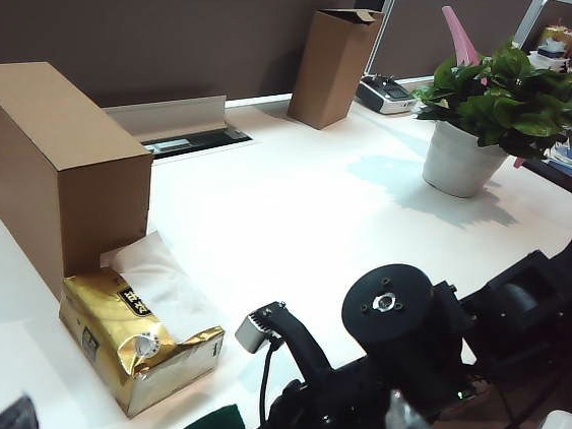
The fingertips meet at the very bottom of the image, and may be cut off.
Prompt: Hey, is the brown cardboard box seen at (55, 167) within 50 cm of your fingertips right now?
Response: yes

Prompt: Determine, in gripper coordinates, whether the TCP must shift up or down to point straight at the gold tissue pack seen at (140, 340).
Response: down

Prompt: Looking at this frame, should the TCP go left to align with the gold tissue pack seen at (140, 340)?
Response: yes

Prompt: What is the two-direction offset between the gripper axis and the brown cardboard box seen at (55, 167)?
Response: 16.0 cm left, then 6.2 cm down

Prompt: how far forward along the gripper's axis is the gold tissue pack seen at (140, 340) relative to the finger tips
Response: 23.8 cm

